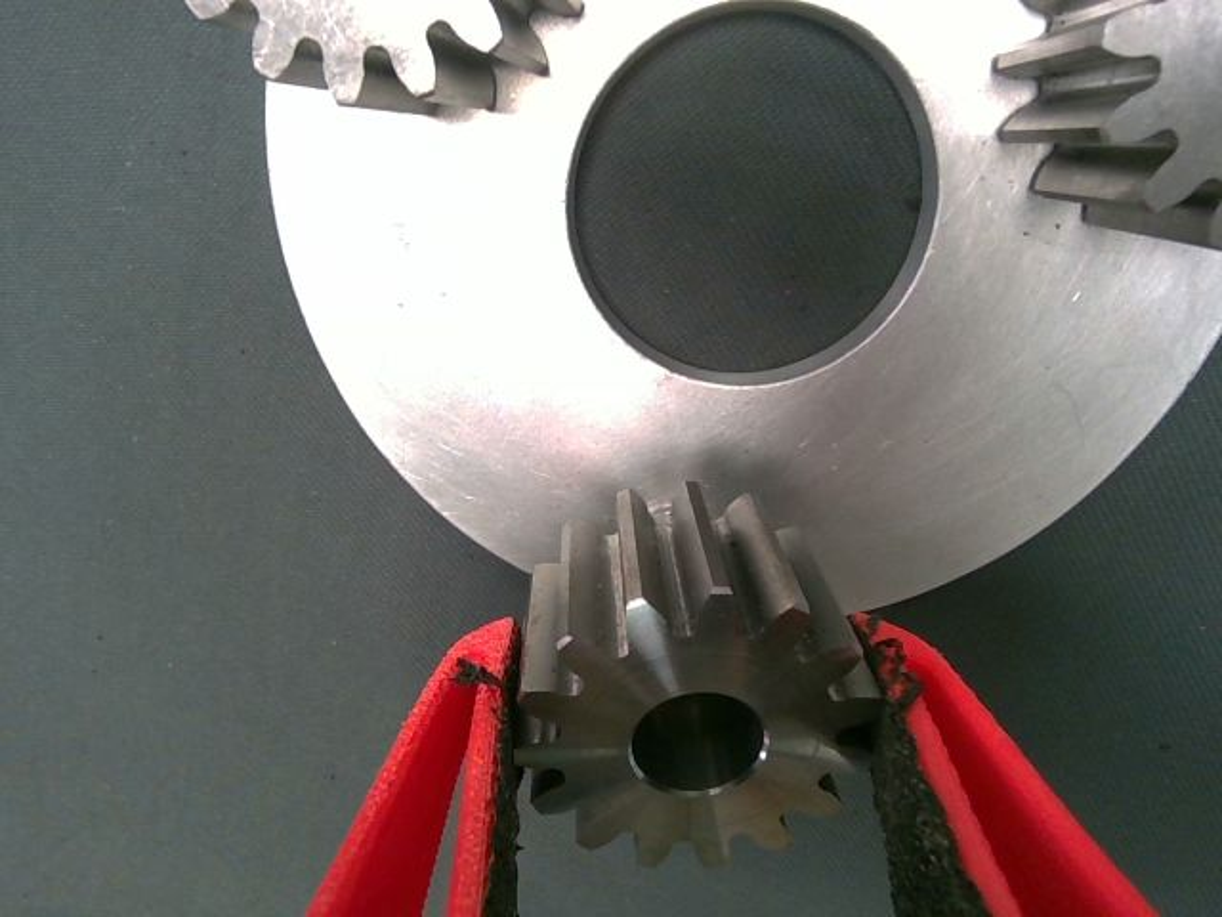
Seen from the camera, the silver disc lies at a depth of 116 mm.
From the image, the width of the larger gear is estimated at 39 mm.
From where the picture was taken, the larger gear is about 87 mm away.
